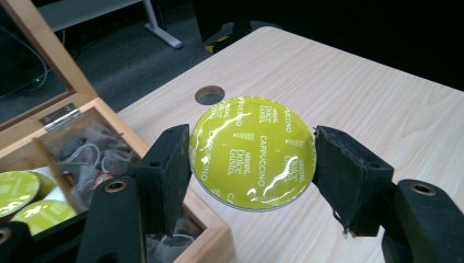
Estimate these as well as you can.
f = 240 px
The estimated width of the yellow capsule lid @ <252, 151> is 5 cm.
